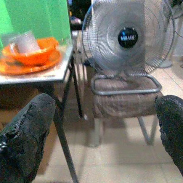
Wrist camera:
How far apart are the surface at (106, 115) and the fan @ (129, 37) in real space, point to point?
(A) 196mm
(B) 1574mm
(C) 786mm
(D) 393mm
(D)
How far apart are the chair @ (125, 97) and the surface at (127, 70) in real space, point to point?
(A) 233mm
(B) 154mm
(B)
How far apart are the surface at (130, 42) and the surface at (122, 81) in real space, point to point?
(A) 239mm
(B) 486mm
(A)
